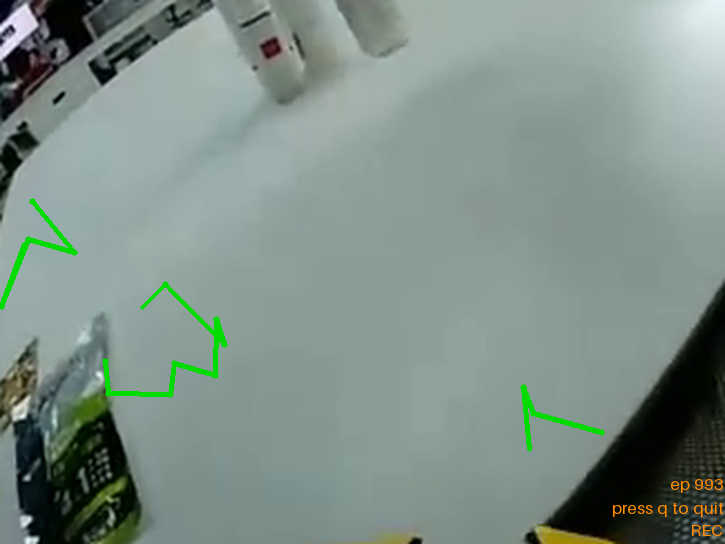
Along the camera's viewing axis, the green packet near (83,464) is 0.213 m out.
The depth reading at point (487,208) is 0.220 m.
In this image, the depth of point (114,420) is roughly 0.226 m.
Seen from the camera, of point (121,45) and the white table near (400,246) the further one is point (121,45).
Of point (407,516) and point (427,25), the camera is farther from point (427,25).
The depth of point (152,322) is 0.263 m.
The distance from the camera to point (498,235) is 0.207 m.
